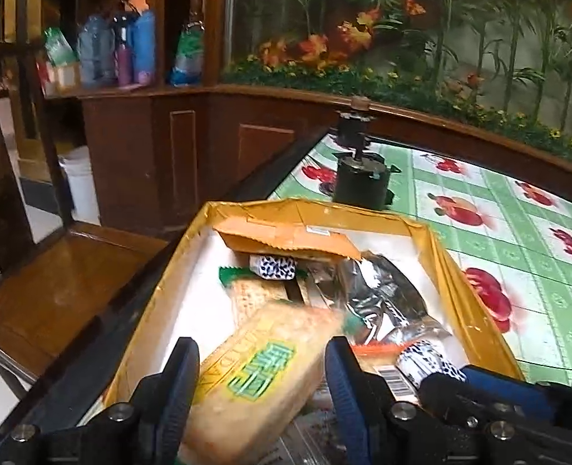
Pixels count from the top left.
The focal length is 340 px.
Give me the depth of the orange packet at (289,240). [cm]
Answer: 18.8 cm.
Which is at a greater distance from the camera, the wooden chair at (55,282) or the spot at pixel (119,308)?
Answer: The wooden chair at (55,282).
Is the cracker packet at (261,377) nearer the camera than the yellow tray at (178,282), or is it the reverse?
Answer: The cracker packet.
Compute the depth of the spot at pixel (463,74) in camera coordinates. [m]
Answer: 1.101 m.
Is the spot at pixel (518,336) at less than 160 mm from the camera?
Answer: No.
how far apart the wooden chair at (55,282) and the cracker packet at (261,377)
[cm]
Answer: 65.8 cm.
